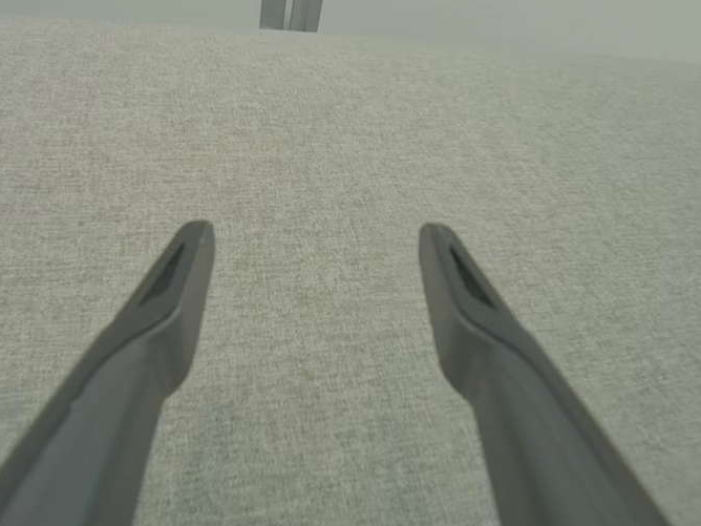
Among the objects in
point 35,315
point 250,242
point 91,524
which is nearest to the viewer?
point 91,524

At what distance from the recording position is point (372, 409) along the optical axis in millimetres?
154

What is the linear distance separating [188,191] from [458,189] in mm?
118

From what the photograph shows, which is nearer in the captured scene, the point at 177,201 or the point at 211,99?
the point at 177,201

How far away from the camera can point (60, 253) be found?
164mm

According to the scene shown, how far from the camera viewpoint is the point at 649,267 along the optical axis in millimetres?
225

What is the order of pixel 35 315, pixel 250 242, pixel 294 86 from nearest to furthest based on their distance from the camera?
pixel 35 315, pixel 250 242, pixel 294 86

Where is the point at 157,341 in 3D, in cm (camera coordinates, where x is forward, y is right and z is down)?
(7.7, -2.9, 1.2)

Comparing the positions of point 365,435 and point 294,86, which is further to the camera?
point 294,86

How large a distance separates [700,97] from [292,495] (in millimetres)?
431

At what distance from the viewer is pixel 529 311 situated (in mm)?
193

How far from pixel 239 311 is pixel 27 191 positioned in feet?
0.314

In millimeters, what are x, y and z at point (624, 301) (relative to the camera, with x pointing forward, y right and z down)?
(208, 105, 14)

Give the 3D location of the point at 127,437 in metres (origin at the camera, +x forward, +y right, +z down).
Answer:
(0.069, -0.030, 0.024)

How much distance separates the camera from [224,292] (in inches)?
6.62

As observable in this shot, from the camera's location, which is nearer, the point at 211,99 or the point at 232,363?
the point at 232,363

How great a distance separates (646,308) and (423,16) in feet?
1.947

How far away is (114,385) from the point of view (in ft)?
0.227

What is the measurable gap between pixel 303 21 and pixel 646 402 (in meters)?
0.609

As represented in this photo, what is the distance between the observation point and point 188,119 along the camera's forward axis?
23.1 centimetres

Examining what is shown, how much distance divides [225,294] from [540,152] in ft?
0.615

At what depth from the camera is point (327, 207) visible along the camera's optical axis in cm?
20.7

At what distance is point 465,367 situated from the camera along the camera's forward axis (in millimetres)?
83
